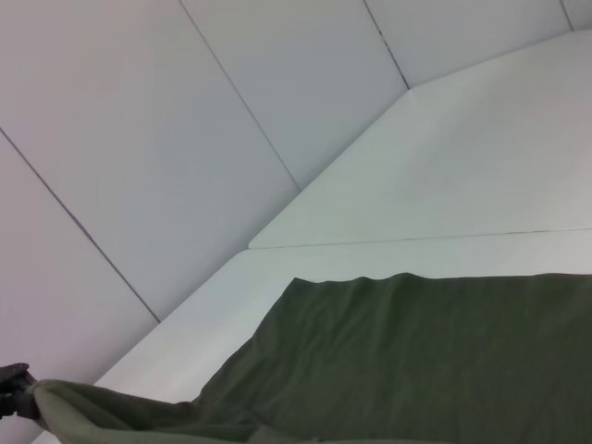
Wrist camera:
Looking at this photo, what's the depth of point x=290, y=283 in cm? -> around 76.4 cm
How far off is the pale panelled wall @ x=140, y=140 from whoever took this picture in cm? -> around 95.1 cm
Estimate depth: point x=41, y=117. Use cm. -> around 86.4 cm
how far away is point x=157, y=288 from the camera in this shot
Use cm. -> around 96.5 cm
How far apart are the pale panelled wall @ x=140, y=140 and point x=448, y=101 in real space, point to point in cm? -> around 56.6 cm
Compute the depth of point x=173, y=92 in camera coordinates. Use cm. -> around 98.4 cm
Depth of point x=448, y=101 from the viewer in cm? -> around 105.9 cm
